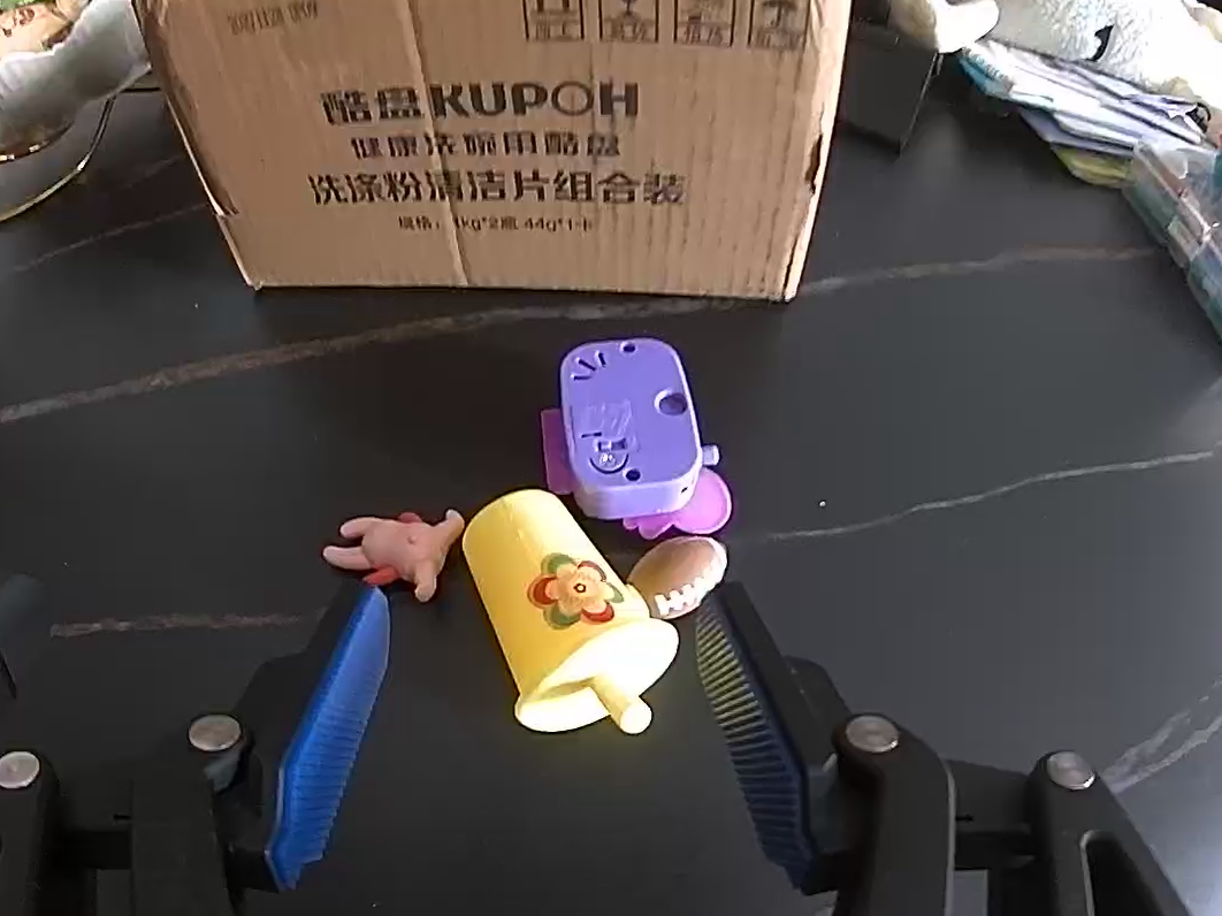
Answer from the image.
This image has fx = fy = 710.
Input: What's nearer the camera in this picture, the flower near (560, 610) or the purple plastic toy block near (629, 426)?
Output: The flower.
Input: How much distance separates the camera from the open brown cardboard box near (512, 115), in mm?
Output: 216 millimetres.
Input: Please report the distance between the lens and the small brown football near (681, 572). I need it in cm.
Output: 18.6 centimetres.
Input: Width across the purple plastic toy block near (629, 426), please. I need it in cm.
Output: 4.0 centimetres.
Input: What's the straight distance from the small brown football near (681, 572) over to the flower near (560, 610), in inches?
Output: 1.6 inches.
